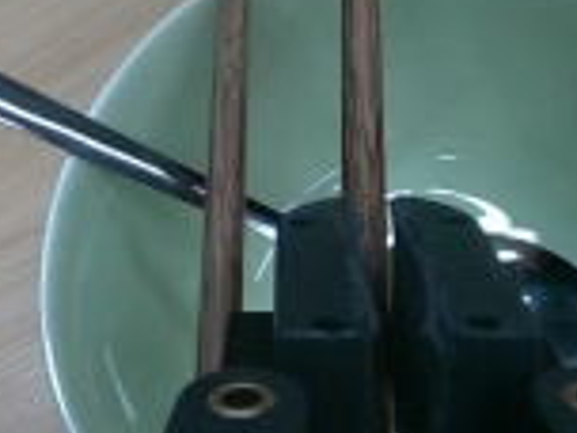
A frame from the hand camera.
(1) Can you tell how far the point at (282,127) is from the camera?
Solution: ~6.9 in.
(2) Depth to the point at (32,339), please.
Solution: ~8.4 in.
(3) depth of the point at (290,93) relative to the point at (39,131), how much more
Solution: ~1.2 in.
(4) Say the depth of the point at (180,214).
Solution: ~6.6 in.
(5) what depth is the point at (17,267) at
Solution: ~8.7 in.
